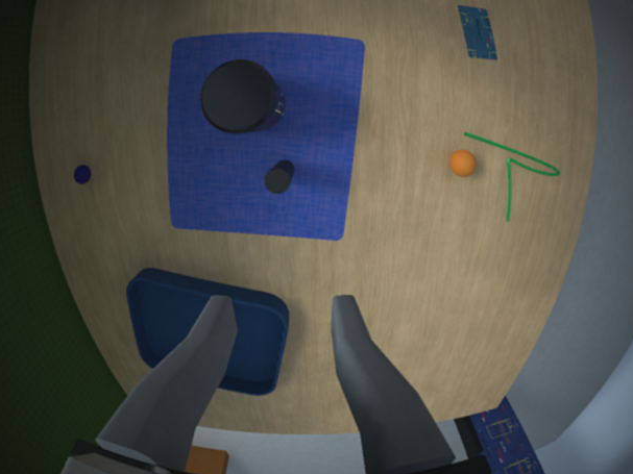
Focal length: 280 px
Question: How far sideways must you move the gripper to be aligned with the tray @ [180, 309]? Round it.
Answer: Should be 22 centimetres to the left.

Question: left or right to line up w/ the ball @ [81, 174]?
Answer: It's left for the ball @ [81, 174].

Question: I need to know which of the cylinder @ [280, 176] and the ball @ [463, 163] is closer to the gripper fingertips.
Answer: The cylinder sits closer.

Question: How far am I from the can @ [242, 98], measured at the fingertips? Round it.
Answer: The can @ [242, 98] is 21 centimetres away.

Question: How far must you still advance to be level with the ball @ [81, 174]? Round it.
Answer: 27 centimetres forward.

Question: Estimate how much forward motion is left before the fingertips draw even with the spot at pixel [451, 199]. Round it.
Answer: Roughly 29 centimetres ahead of the tips.

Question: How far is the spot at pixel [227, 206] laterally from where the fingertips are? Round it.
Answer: From here, 10 centimetres to the left.

